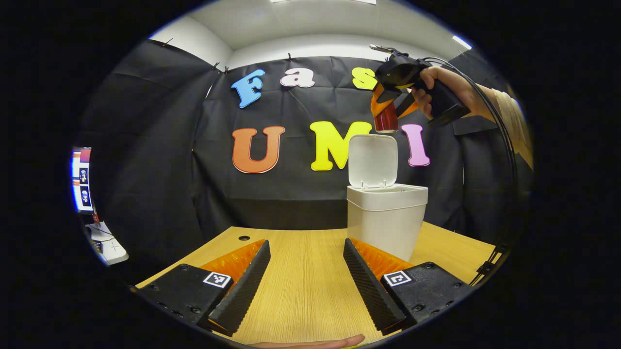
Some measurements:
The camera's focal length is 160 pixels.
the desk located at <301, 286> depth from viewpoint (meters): 0.298
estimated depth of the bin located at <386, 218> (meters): 0.285
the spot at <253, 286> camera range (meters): 0.081
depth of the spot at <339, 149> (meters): 0.754
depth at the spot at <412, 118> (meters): 0.730
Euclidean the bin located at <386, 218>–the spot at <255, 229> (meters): 0.641
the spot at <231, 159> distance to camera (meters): 0.739
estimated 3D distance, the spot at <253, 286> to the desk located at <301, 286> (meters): 0.305
